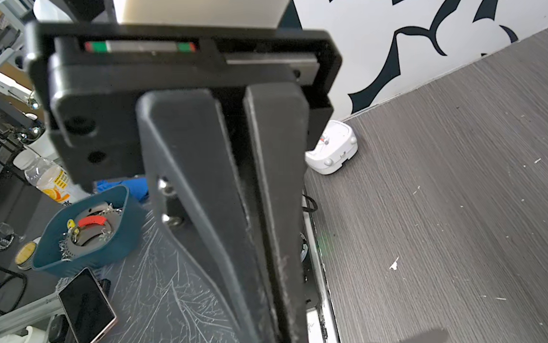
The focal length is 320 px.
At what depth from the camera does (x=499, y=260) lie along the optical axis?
0.38 metres

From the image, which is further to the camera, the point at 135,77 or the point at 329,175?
the point at 329,175

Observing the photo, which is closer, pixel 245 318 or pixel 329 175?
pixel 245 318

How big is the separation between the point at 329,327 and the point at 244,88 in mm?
390

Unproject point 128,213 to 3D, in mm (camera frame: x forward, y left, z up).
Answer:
(675, 302, -86)

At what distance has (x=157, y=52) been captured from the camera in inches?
4.08

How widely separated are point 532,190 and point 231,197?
1.598 feet

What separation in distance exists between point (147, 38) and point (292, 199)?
6.4 cm

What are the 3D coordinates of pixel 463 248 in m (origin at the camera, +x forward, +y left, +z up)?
(0.407, -0.253, -0.097)

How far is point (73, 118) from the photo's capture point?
9.5cm

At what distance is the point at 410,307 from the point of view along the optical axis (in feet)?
1.27

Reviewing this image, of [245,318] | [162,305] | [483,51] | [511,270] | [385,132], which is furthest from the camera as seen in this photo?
[483,51]

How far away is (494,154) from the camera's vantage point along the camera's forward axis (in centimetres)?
47.6

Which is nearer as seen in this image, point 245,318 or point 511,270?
point 245,318

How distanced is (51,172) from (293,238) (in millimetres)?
824

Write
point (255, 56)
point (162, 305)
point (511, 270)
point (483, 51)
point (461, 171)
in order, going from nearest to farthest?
1. point (255, 56)
2. point (511, 270)
3. point (461, 171)
4. point (162, 305)
5. point (483, 51)

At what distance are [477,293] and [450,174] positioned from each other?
0.18 m

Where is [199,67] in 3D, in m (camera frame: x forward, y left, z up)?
(0.105, 0.023, 0.029)

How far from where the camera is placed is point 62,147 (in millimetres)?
107

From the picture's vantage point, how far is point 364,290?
16.76 inches

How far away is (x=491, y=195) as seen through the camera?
437 millimetres

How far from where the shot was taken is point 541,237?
0.38 metres

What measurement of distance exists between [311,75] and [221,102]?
0.147ft
